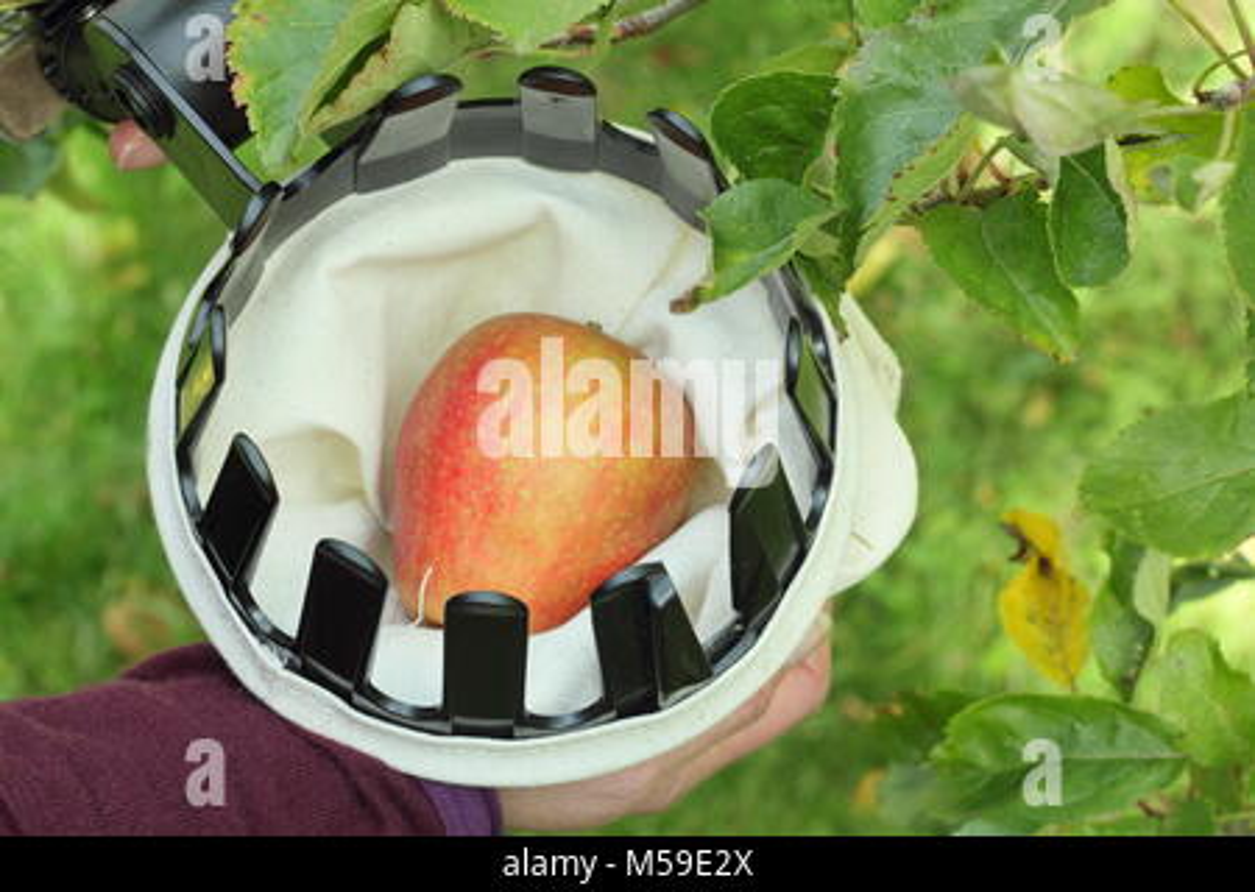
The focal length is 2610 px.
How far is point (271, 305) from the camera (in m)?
0.661
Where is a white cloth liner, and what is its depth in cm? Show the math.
Position in the image: (397, 333)
Endpoints: (202, 439), (771, 310)
Size in the image = √((771 − 202)² + (439 − 310)²) = 583 px
Physical size ≈ 15.1 cm
Depth = focal length × physical size / size in the image = 2610 × 15.1 / 583 = 67.6 cm
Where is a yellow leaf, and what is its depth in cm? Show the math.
Position in the image: (1047, 600)
Endpoints: (1027, 511), (1066, 687)
Size in the image = √((1066 − 1027)² + (687 − 511)²) = 180 px
Physical size ≈ 4.9 cm
Depth = focal length × physical size / size in the image = 2610 × 4.9 / 180 = 71.1 cm
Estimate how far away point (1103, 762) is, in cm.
62.0
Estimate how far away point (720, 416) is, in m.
0.669
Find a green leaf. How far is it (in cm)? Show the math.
Position in the image: (1063, 731)
Endpoints: (932, 762), (1181, 754)
Size in the image = √((1181 − 932)² + (762 − 754)²) = 249 px
Physical size ≈ 5.9 cm
Depth = focal length × physical size / size in the image = 2610 × 5.9 / 249 = 61.8 cm
